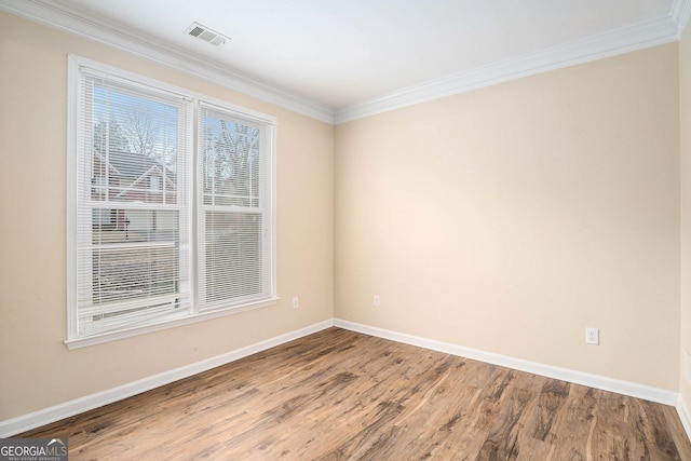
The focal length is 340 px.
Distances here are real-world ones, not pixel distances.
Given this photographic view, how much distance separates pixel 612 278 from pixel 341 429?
7.70ft

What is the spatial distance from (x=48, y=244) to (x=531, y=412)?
11.4 feet

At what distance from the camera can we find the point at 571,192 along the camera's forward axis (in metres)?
2.79

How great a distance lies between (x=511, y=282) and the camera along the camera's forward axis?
10.1ft

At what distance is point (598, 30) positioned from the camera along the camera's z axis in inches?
100

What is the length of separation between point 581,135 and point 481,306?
1.71 metres

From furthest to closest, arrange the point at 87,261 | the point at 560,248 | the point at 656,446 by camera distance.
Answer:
the point at 560,248, the point at 87,261, the point at 656,446

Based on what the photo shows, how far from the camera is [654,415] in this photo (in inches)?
90.7

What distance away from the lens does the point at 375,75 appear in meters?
3.34

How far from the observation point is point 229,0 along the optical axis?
2217mm

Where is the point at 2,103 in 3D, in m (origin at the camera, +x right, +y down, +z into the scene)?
(-2.09, -0.78, 2.05)

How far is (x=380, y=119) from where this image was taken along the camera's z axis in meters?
3.97

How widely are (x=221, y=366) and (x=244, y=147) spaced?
2142 millimetres

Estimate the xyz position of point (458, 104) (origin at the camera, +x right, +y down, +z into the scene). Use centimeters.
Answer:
(113, -127, 337)

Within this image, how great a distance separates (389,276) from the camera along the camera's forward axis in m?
3.92

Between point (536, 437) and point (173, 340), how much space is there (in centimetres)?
277

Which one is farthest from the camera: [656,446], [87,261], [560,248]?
[560,248]

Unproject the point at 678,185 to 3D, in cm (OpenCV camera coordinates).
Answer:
(237, -32, 239)

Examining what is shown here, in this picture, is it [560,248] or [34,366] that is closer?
[34,366]

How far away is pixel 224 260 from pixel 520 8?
314cm

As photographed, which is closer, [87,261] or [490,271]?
[87,261]

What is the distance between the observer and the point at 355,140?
4211mm

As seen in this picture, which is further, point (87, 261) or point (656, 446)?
point (87, 261)
